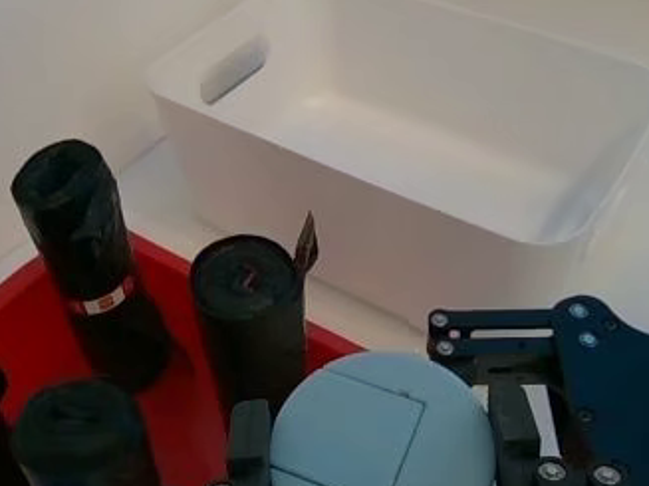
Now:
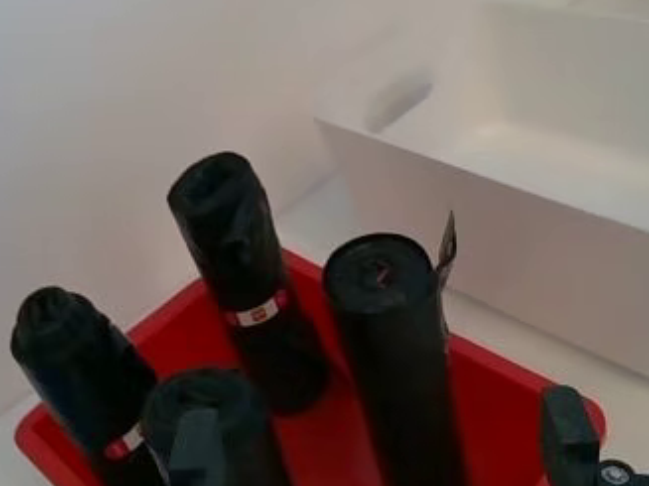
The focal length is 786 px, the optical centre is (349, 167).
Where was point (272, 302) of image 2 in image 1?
[120, 290]
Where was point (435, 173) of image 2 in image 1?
[280, 158]
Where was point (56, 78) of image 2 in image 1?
out of view
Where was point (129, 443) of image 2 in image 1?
out of view
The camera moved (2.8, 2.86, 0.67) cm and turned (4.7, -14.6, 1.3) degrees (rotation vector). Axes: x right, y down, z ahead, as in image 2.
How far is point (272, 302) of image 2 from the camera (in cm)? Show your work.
In image 1: (120, 290)
Lens distortion: small
Corrected for the turn = (120, 290) rotated by (-4.7, 14.6, -1.3) degrees = (328, 354)
Shift in x = 328 − 272 = 56 px
Pixels from centre = 328 − 349 = -21 px
Depth = (focal length × move right − pixels from centre × move ahead) ÷ shift = (786 × 2.8 − (-21) × 0.67) ÷ 56 = (2200.8 − (-14.07)) ÷ 56 = 2214.87 ÷ 56 = 39.6 cm
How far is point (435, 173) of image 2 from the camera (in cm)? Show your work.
In image 1: (280, 158)
Lens distortion: small
Corrected for the turn = (280, 158) rotated by (-4.7, 14.6, -1.3) degrees = (482, 222)
Shift in y = 222 − 173 = 49 px
Pixels from centre = 222 − 167 = 55 px
Depth = (focal length × move down − pixels from centre × move ahead) ÷ shift = (786 × 2.86 − 55 × 0.67) ÷ 49 = (2247.96 − 36.85) ÷ 49 = 2211.11 ÷ 49 = 45.1 cm
